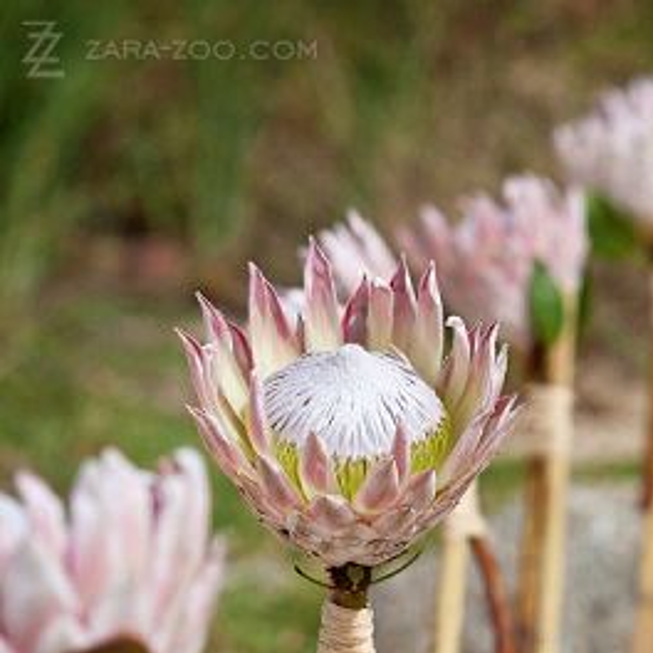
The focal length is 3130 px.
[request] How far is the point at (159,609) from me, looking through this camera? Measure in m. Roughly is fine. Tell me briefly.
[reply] Roughly 1.7 m.
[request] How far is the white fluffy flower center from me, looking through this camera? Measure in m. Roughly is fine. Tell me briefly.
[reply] Roughly 1.5 m.
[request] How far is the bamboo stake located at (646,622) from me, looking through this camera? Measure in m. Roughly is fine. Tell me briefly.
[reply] Roughly 3.3 m.
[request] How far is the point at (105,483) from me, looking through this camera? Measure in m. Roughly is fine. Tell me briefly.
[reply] Roughly 1.7 m.
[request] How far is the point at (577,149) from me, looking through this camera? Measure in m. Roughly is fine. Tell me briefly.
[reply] Roughly 3.0 m.
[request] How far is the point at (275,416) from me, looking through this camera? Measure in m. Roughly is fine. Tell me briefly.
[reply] Roughly 1.5 m.
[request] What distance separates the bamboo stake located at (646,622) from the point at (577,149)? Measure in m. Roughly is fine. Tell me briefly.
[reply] Looks like 0.6 m.
